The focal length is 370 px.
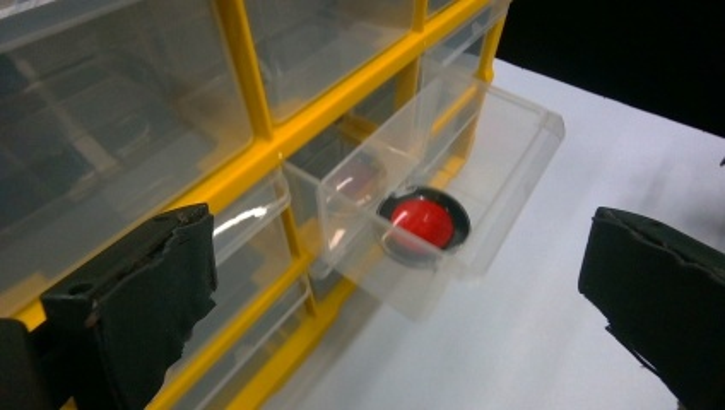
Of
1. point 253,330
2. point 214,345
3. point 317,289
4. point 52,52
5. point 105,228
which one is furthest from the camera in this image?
point 317,289

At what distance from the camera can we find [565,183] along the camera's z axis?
1.421 feet

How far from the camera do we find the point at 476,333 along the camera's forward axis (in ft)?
1.061

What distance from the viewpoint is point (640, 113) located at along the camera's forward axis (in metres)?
0.514

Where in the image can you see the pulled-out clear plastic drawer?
[443,183]

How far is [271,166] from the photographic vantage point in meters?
0.162

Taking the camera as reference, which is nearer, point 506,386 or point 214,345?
point 214,345

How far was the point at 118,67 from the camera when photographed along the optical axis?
0.355ft

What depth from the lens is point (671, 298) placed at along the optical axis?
67 mm

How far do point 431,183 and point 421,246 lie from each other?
0.420 feet

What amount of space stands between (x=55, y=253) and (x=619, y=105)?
0.639 m

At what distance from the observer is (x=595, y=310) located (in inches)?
13.28

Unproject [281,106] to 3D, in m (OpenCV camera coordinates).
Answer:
(-0.035, -0.043, 0.161)

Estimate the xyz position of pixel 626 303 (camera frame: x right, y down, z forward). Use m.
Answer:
(0.055, 0.020, 0.076)

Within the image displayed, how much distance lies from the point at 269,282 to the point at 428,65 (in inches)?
6.47

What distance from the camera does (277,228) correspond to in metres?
0.199

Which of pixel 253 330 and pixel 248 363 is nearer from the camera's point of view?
pixel 253 330

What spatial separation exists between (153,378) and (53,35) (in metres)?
0.088
